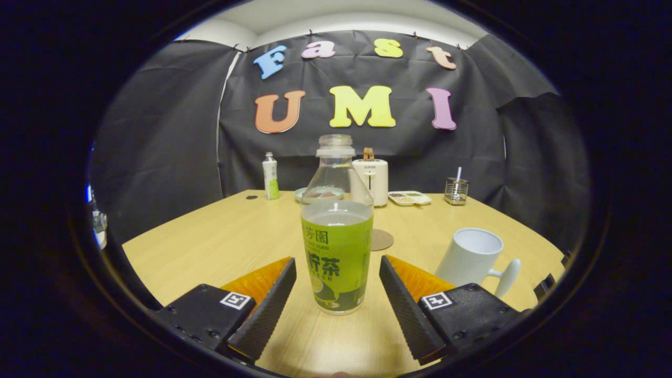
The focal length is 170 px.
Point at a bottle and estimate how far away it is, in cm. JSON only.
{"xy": [337, 200], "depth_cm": 12.5}
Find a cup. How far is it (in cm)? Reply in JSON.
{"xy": [468, 265], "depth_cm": 12.9}
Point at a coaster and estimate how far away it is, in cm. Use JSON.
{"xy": [381, 239], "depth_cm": 33.1}
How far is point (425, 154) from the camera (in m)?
0.77
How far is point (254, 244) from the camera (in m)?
0.30
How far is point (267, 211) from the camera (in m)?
0.52
